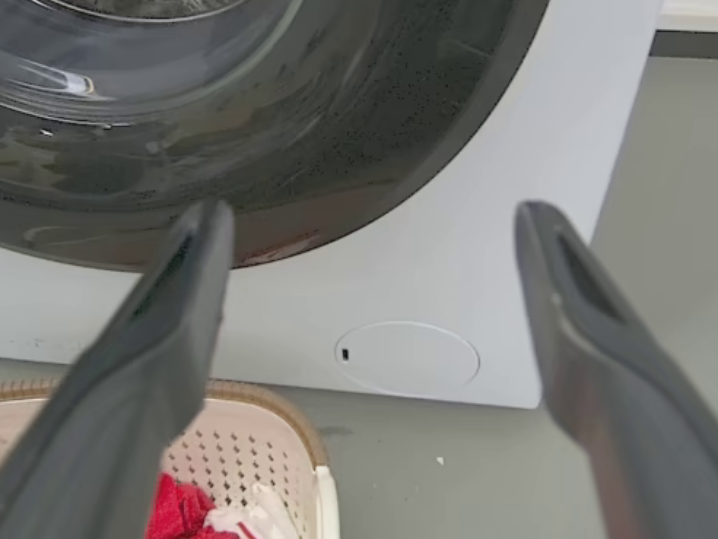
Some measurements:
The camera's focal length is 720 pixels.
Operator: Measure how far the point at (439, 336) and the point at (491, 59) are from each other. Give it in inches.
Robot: 11.5 in
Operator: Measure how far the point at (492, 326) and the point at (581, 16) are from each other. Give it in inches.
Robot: 10.5 in
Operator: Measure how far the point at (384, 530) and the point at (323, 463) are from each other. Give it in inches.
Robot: 6.1 in
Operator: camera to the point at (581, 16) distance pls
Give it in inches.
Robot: 13.3 in
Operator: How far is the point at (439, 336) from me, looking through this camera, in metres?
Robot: 0.565 m
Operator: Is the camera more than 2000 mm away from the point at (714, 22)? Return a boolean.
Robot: false
